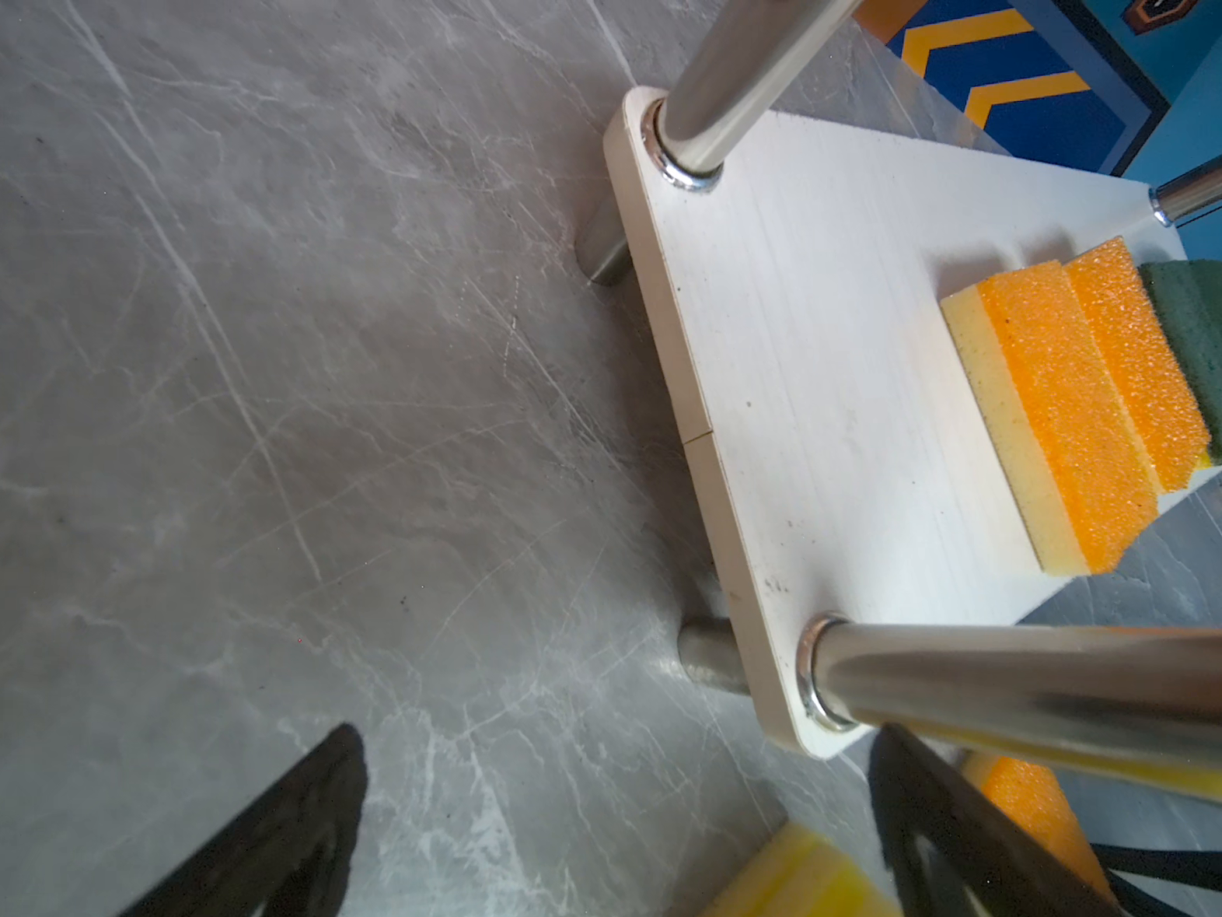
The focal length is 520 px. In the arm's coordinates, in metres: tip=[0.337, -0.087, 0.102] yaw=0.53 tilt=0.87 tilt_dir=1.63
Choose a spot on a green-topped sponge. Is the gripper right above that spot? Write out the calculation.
Green-topped sponge: pixel (1201, 316)
Spot straight below the gripper: (493, 695)
Gap right in the picture ≈ 0.383 m
Gap up in the picture ≈ 0.183 m
Picture right, in the arm's axes = (cos(yaw), sin(yaw)) = (cos(0.53), sin(0.53)) = (0.863, 0.506)
Picture up, in the arm's axes = (-sin(yaw), cos(yaw)) = (-0.506, 0.863)
Move = gap right · picture right + gap up · picture up = 0.383 · (0.863, 0.506) + 0.183 · (-0.506, 0.863) = (0.238, 0.352) m
New position = tip + move = (0.337, -0.087) + (0.238, 0.352) = (0.575, 0.265) m
Length of the move = √(0.238² + 0.352²) = 0.425 m
Lined up (within 0.02 m)? 0.425 ≥ 0.02, so no
